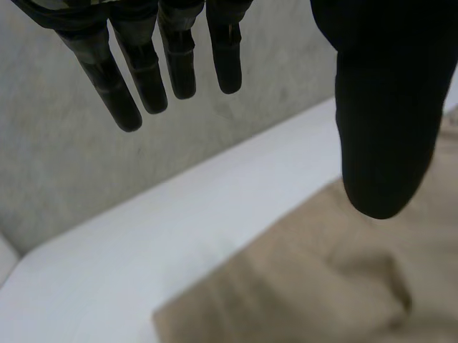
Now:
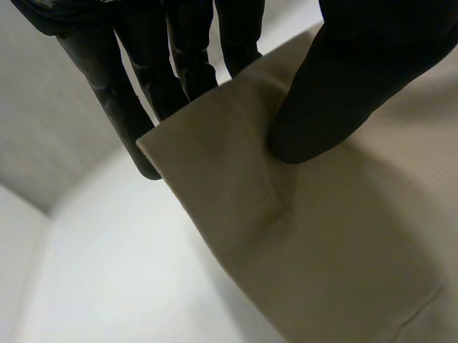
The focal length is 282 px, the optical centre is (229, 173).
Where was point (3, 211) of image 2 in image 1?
out of view
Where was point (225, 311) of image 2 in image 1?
out of view
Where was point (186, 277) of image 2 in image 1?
out of view
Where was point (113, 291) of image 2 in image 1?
out of view
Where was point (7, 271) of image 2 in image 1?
out of view
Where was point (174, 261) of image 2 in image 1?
out of view
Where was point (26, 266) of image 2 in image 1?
out of view
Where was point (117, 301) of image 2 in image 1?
out of view
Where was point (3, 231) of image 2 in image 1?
out of view
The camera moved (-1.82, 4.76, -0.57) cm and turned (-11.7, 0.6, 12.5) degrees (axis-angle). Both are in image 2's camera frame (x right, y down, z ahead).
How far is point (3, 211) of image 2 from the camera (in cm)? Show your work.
In image 1: out of view, so can't triangulate
Estimated depth: about 57.7 cm
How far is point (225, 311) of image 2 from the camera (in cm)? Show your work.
In image 1: out of view, so can't triangulate
Estimated depth: about 22.7 cm
